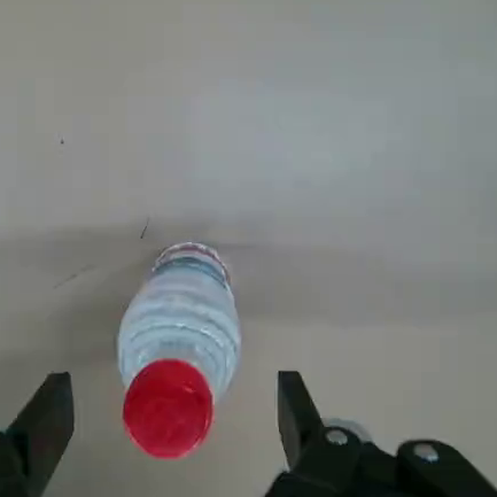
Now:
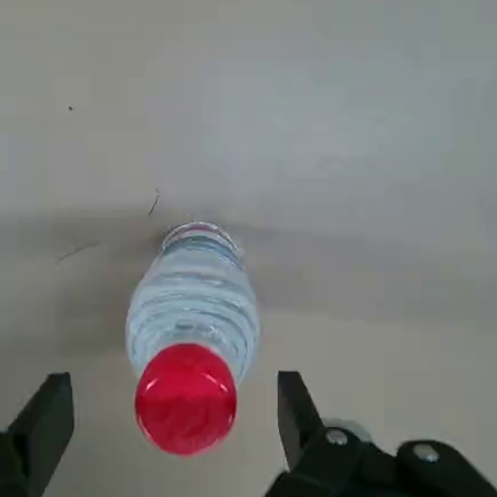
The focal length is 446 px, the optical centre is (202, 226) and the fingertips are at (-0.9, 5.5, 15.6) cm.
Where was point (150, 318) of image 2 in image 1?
[137, 335]
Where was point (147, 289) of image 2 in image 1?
[135, 309]
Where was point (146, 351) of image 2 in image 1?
[133, 365]
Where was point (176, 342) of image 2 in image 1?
[159, 358]
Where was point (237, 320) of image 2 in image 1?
[216, 336]
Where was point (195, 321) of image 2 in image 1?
[178, 338]
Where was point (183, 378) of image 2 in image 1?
[164, 390]
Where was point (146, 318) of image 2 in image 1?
[133, 336]
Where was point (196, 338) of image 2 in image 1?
[178, 353]
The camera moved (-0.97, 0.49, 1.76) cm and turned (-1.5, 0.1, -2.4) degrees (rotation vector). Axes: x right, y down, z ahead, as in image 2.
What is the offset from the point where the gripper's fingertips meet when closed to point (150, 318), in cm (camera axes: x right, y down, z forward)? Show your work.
In image 1: (137, 335)
Lens distortion: small
Without the rotation = (137, 335) rotated by (1.5, -0.1, 2.4) degrees = (132, 320)
Parallax in x = 132 − 150 = -18 px
Pixels from centre = 132 − 202 = -70 px
Depth = (focal length × move right − pixels from centre × move ahead) ÷ parallax = (446 × (-0.97) − (-70) × 1.76) ÷ (-18) = (-432.62 − (-123.2)) ÷ (-18) = -309.42 ÷ (-18) = 17.2 cm
Right of the camera = (x − centre x) × depth ÷ focal length = (150 − 202) × 17.2 ÷ 446 = -2.0 cm
Down from the camera = (y − centre y) × depth ÷ focal length = (318 − 226) × 17.2 ÷ 446 = 3.5 cm
Offset = (right, down, depth) − fingertips = (-2.0, 3.5, 17.2) − (-0.9, 5.5, 15.6) = (-1.1, -2.0, 1.6) cm
If I closed now, would that point be between the fingertips? no
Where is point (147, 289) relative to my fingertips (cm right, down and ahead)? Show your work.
In image 1: (135, 309)
Lens distortion: small
Without the rotation = (135, 309) rotated by (1.5, -0.1, 2.4) degrees = (131, 294)
Parallax in x = 131 − 147 = -16 px
Pixels from centre = 131 − 202 = -71 px
Depth = (focal length × move right − pixels from centre × move ahead) ÷ parallax = (446 × (-0.97) − (-71) × 1.76) ÷ (-16) = (-432.62 − (-124.96)) ÷ (-16) = -307.66 ÷ (-16) = 19.2 cm
Right of the camera = (x − centre x) × depth ÷ focal length = (147 − 202) × 19.2 ÷ 446 = -2.4 cm
Down from the camera = (y − centre y) × depth ÷ focal length = (289 − 226) × 19.2 ÷ 446 = 2.7 cm
Offset = (right, down, depth) − fingertips = (-2.4, 2.7, 19.2) − (-0.9, 5.5, 15.6) = (-1.5, -2.8, 3.6) cm
If I closed now, would that point be between the fingertips? no
